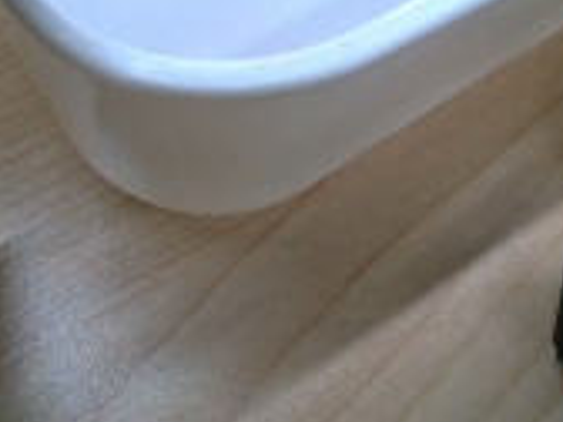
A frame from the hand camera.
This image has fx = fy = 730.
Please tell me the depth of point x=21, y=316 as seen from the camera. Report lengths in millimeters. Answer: 105 mm
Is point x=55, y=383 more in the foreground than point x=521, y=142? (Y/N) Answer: Y
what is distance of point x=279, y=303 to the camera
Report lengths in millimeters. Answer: 110 mm
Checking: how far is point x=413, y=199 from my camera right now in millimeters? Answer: 118 mm
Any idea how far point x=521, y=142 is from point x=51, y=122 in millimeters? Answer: 77 mm
